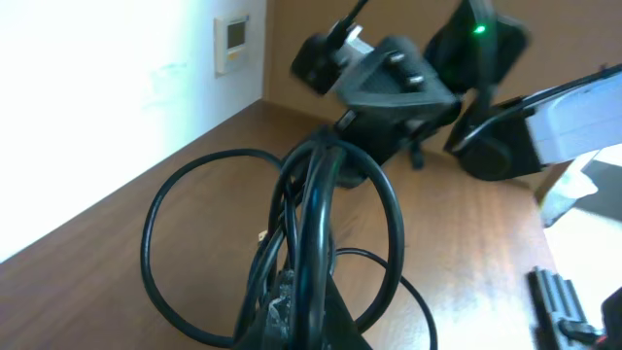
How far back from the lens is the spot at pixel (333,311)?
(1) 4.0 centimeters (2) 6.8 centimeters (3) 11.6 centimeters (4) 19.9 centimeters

2

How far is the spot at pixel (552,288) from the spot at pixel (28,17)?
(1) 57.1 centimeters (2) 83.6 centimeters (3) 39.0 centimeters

2

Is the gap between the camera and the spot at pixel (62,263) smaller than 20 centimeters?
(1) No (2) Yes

1

